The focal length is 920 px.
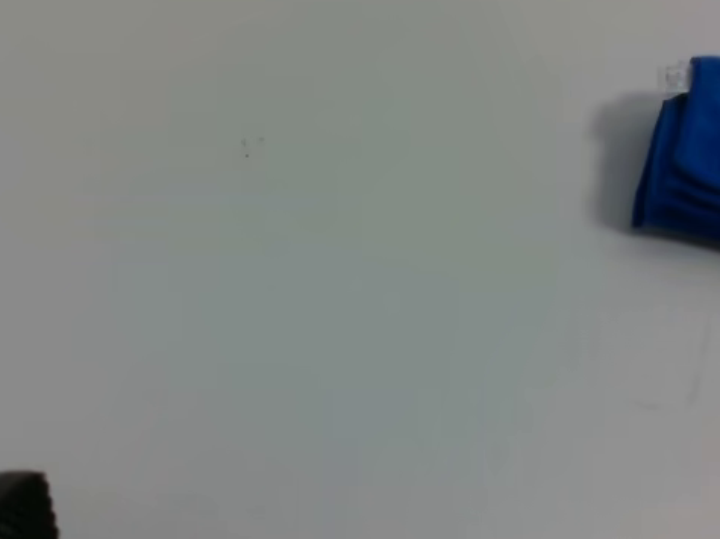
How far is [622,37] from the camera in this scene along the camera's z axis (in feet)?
1.69

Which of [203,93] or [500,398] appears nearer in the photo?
[500,398]

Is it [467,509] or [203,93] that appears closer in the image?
[467,509]

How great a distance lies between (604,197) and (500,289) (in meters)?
0.07

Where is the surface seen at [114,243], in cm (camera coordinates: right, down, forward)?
(-12.0, -1.3, 45.1)

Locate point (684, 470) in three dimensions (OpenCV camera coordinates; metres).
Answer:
(0.131, 0.081, 0.372)

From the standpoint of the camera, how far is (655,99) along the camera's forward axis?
48.7 centimetres

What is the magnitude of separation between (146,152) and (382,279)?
0.15m

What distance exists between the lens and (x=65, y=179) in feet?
1.56

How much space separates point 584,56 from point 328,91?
0.468 ft

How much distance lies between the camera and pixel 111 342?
0.42 m

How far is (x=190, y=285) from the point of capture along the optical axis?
0.43 m

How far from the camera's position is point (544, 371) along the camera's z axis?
0.40 meters

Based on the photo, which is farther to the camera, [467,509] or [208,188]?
[208,188]

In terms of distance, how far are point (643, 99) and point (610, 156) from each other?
0.151ft

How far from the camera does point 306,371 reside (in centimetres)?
40.6

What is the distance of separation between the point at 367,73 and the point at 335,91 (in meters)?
0.02

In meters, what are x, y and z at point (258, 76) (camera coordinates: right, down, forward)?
(-0.056, -0.107, 0.511)

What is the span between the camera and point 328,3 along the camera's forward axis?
1.780 feet

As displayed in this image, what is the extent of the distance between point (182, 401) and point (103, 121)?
7.04 inches

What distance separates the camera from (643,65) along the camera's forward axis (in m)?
0.50
